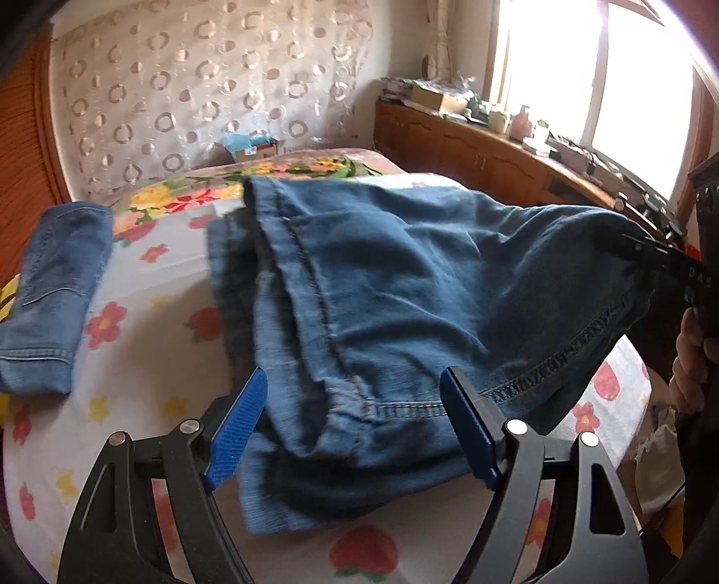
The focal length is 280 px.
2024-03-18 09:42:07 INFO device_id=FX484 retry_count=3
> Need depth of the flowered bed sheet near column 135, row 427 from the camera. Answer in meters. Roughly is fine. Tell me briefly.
Close to 0.12 m.
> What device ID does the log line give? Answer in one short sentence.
The device ID is FX484.
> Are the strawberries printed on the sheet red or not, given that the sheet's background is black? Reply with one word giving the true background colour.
White
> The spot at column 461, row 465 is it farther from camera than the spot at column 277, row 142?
Nope
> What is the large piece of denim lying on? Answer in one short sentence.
The denim is lying on a bed with a patterned sheet.
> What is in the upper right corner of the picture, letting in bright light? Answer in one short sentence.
It is a window.
